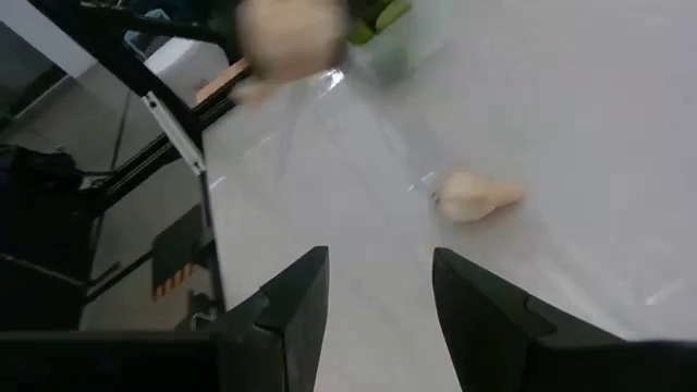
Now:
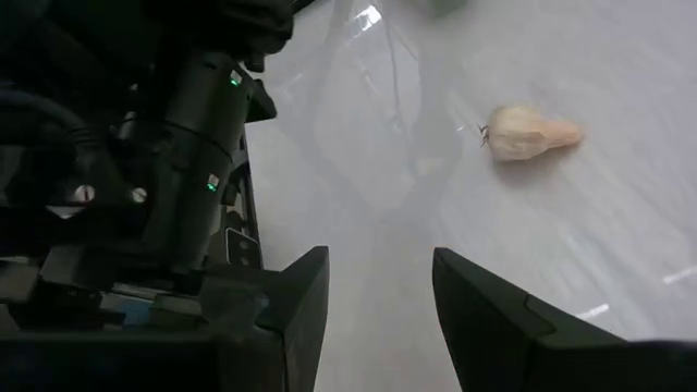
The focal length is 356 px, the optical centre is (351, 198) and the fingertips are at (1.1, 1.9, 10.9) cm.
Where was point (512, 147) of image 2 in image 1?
[462, 209]
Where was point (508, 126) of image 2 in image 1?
[456, 190]
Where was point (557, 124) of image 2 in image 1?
[499, 186]
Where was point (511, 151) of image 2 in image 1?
[461, 213]
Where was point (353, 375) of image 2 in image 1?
out of view
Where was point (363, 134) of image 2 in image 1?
[329, 196]
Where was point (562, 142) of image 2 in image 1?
[506, 201]
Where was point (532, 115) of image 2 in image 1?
[476, 180]
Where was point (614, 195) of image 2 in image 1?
[560, 248]
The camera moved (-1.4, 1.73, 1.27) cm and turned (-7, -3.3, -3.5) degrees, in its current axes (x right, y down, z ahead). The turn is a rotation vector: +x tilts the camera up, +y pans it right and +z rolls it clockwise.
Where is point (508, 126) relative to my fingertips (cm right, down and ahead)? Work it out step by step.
Match in image 1: (456, 190)
Lens distortion: small
With the camera's turn undone = (456, 190) rotated by (7, 3.3, 3.5) degrees = (481, 153)
Shift in x = 481 - 508 = -27 px
Pixels from centre = 481 - 351 = 130 px
Depth = (focal length · move right - pixels from centre · move ahead) / shift = (356 · (-1.4) - 130 · 1.27) / (-27) = (-498.4 - 165.1) / (-27) = -663.5 / (-27) = 24.6 cm
Right of the camera = (x - centre x) · depth / focal length = (508 - 351) · 24.6 / 356 = 10.8 cm
Down from the camera = (y - centre y) · depth / focal length = (126 - 198) · 24.6 / 356 = -5.0 cm
Offset = (right, down, depth) - fingertips = (10.8, -5.0, 24.6) - (1.1, 1.9, 10.9) = (9.7, -6.9, 13.7) cm
If I closed now, would that point be between the fingertips? no
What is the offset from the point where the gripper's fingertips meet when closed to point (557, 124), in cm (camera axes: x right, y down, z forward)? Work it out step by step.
Match in image 1: (499, 186)
Lens distortion: small
With the camera's turn undone = (499, 186) rotated by (7, 3.3, 3.5) degrees = (527, 151)
Shift in x = 527 - 557 = -30 px
Pixels from centre = 527 - 351 = 176 px
Depth = (focal length · move right - pixels from centre · move ahead) / shift = (356 · (-1.4) - 176 · 1.27) / (-30) = (-498.4 - 223.52) / (-30) = -721.92 / (-30) = 24.1 cm
Right of the camera ≈ 14.1 cm
Down from the camera ≈ -5.0 cm
Offset = (right, down, depth) - fingertips = (14.1, -5.0, 24.1) - (1.1, 1.9, 10.9) = (13.0, -6.9, 13.2) cm
If I closed now, would that point be between the fingertips? no
